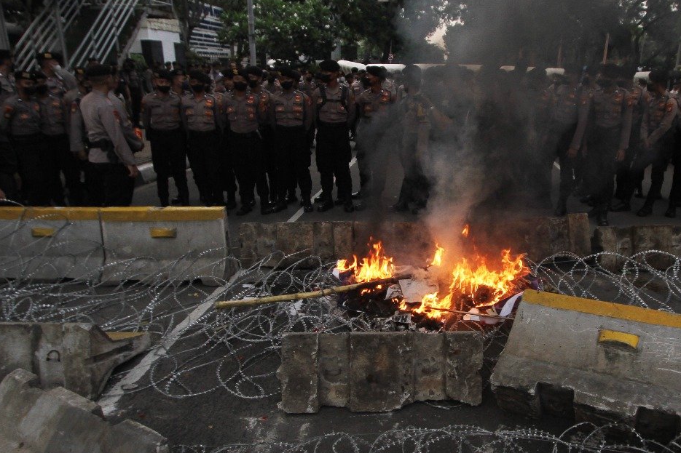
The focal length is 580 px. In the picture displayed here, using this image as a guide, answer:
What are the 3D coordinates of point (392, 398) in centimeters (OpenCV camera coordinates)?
(38, 123, 407)

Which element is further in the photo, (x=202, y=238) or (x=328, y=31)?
(x=328, y=31)

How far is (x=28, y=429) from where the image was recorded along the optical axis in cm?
350

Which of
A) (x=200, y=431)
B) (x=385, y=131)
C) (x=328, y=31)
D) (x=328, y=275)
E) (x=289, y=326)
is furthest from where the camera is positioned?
(x=328, y=31)

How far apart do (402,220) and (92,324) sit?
148 inches

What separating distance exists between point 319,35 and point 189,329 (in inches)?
819

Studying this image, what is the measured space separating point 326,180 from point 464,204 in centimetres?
271

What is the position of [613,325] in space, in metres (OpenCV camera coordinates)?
(1.88, 0.68, 3.72)

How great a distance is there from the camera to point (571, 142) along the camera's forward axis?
8.13 m

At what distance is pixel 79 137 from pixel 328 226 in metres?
3.66

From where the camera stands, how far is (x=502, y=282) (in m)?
5.44

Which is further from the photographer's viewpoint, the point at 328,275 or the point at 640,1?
the point at 640,1

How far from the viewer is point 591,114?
811 centimetres

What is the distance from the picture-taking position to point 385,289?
5.33m

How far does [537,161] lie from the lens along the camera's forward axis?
28.6 ft

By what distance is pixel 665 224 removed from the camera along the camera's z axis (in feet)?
24.2

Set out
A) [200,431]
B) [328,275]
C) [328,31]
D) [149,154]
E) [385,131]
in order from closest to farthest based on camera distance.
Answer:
1. [200,431]
2. [328,275]
3. [385,131]
4. [149,154]
5. [328,31]

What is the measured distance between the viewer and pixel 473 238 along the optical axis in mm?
5970

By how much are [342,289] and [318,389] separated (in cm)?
136

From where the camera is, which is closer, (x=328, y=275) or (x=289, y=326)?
(x=289, y=326)

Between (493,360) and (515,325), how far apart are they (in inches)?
25.1

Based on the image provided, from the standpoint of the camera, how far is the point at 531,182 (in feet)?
29.4

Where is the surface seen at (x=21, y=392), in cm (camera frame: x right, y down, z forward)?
(-182, 97, 365)
